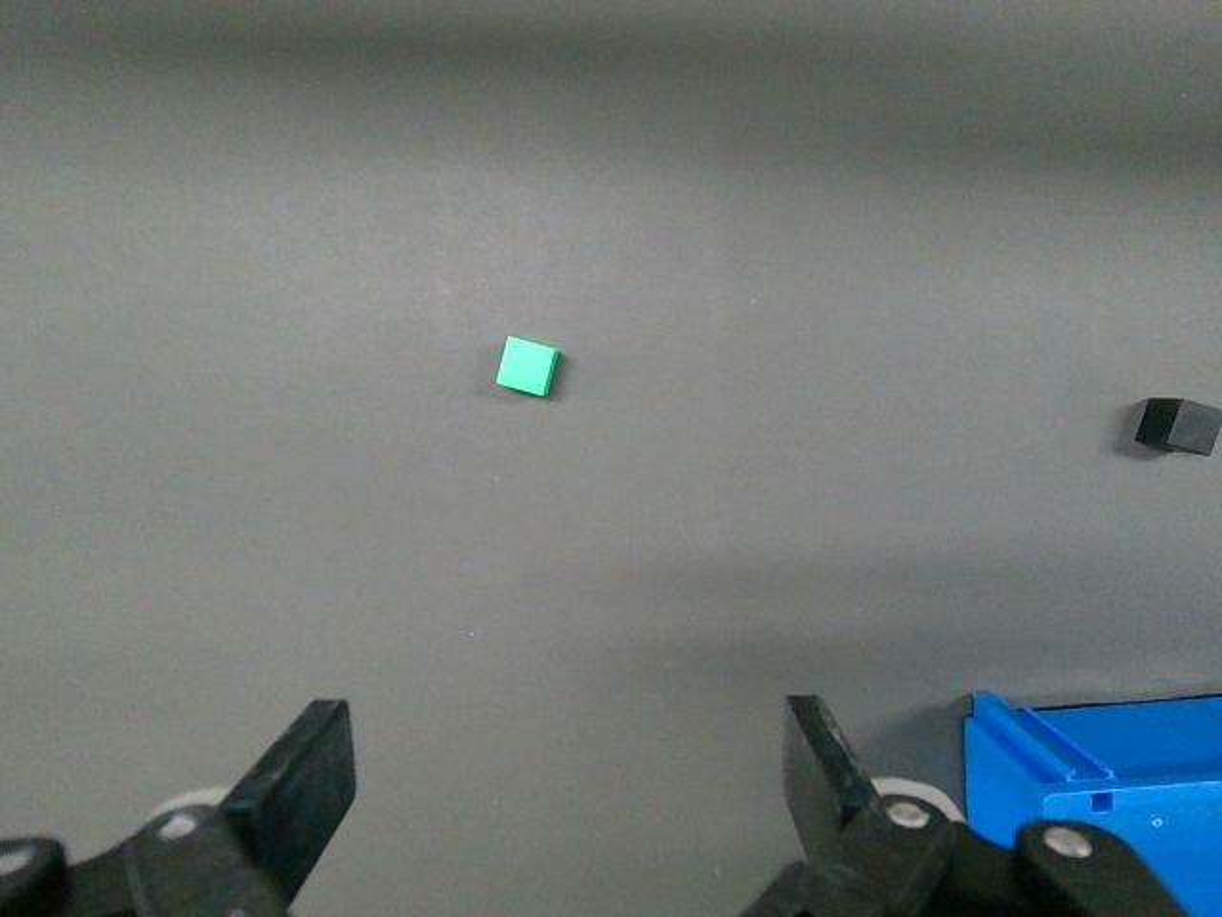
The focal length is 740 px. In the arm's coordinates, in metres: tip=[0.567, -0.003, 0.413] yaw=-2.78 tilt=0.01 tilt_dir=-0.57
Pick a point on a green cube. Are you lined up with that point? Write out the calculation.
Green cube: at (527, 363)
Going straight down, the gripper lands at: (607, 503)
Gap right in the picture ≈ -0.055 m
Gap up in the picture ≈ 0.107 m
Picture right, in the arm's axes = (cos(yaw), sin(yaw)) = (cos(-2.78), sin(-2.78)) = (-0.935, -0.354)
Picture up, in the arm's axes = (-sin(yaw), cos(yaw)) = (0.354, -0.935)
Move = gap right * picture right + gap up * picture up = -0.055 * (-0.935, -0.354) + 0.107 * (0.354, -0.935) = (0.089, -0.081) m
Goal = tip + move = (0.567, -0.003) + (0.089, -0.081) = (0.656, -0.084) m
Distance to move = sqrt(0.089^2 + (-0.081)^2) = 0.120 m
Lined up (within 0.02 m)? 0.120 >= 0.02, so no
